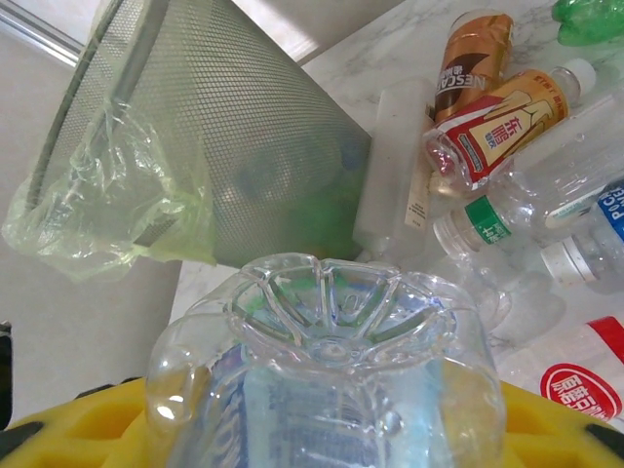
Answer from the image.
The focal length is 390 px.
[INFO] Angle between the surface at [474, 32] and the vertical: 71 deg
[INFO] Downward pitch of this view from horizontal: 41 deg
